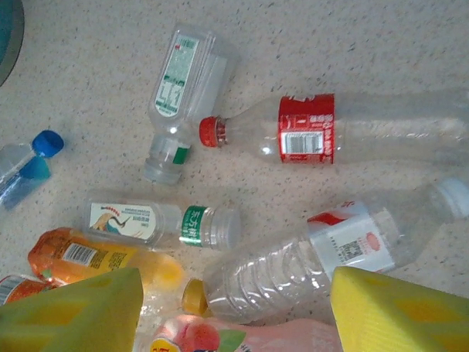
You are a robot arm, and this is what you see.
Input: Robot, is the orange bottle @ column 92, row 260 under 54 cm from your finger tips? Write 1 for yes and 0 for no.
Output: 1
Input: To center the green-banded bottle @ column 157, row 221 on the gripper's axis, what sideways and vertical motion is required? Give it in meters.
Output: Move the gripper 0.072 m to the left and 0.099 m down.
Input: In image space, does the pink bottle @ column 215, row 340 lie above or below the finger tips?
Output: In the image, the pink bottle @ column 215, row 340 is below the finger tips.
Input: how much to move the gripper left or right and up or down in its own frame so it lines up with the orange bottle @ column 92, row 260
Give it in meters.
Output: To line the gripper up with the orange bottle @ column 92, row 260 in its own frame, it should move 0.145 m to the left and 0.148 m down.
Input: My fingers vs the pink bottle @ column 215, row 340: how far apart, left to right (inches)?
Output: Approximately 0.6 in to the left.
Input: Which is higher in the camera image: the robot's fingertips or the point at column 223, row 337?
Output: In the camera image, the robot's fingertips appear higher than the point at column 223, row 337.
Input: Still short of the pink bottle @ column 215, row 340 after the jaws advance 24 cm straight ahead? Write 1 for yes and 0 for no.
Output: 0
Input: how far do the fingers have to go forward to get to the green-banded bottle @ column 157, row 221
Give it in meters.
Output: About 0.167 m, forward only.
